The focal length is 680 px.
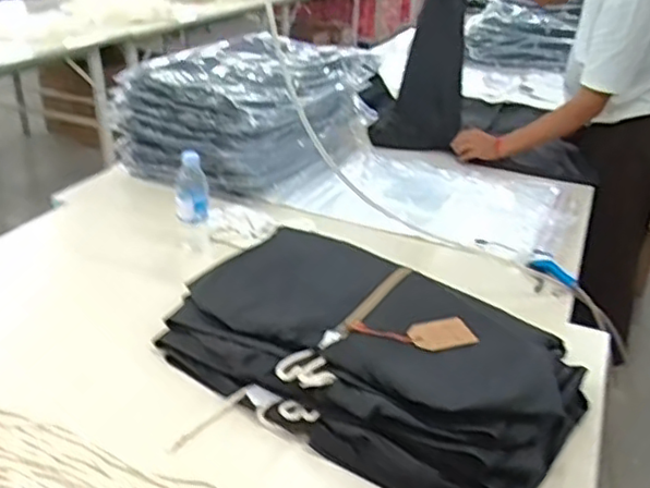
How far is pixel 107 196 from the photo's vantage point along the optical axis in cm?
161.2

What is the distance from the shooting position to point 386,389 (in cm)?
92.0

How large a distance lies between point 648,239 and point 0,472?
236.4cm

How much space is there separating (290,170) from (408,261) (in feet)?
1.519

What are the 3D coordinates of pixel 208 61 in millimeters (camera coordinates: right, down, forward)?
(-301, -474, 1759)

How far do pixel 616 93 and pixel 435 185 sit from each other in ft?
1.812

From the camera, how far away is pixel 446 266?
4.470ft

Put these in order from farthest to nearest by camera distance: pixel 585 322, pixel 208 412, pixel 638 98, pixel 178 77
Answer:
pixel 638 98 → pixel 178 77 → pixel 585 322 → pixel 208 412

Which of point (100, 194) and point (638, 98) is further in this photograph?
point (638, 98)

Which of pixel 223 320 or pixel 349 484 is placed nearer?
pixel 349 484

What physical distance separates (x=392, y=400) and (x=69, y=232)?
0.916 meters

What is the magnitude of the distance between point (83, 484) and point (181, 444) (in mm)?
127

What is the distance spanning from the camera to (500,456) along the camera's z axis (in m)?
0.846

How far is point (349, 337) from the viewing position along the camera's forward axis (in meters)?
1.015

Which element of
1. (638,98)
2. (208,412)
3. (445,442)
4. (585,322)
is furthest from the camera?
(638,98)

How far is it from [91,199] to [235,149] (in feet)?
1.221

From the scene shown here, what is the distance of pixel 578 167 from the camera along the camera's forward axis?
6.289 feet

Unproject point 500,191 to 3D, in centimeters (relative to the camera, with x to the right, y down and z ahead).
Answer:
(44.1, -13.3, 170.8)

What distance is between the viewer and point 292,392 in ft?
3.098

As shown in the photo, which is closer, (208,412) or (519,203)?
(208,412)

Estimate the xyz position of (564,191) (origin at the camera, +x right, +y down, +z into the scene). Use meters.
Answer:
(0.621, -0.137, 1.761)

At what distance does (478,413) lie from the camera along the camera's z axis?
88.0 centimetres

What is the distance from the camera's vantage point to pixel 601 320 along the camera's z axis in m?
1.282
